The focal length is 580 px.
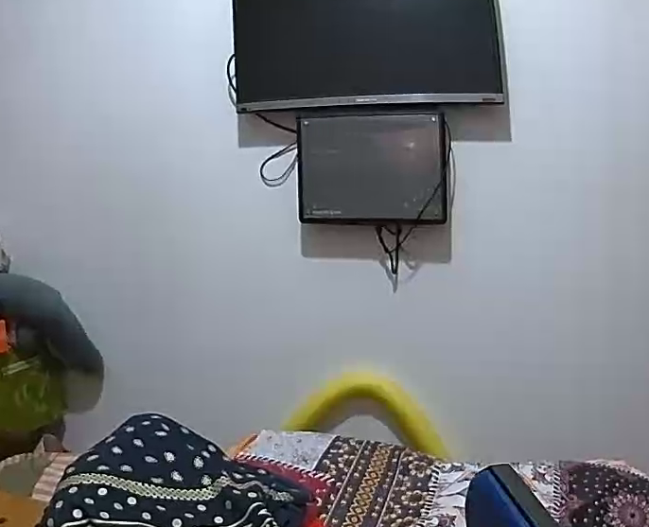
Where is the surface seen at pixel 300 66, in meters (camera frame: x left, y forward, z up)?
(0.051, 1.508, 0.527)

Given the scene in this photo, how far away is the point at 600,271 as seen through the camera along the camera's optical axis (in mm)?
1450

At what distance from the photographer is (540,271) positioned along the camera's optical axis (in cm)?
148.7

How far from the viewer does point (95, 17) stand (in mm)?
1683

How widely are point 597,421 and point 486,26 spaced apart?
3.589ft

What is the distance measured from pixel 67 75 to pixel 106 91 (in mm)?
173

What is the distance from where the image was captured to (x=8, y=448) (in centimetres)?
151.2

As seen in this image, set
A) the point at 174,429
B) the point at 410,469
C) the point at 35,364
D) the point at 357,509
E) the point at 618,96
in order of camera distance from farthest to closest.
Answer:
the point at 35,364 > the point at 618,96 > the point at 410,469 > the point at 357,509 > the point at 174,429

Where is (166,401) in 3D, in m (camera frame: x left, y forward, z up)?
(0.493, 1.752, -0.434)

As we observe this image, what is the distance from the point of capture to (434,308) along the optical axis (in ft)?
5.124

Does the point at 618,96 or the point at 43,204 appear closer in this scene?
the point at 618,96

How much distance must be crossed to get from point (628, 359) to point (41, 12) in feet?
7.018

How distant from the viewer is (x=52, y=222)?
5.846ft

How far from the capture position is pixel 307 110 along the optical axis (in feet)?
5.035

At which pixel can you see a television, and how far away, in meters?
[365, 29], 1.466 meters

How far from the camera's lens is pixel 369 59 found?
147.0 cm

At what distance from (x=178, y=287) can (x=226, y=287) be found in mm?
156

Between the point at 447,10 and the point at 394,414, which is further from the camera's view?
the point at 394,414
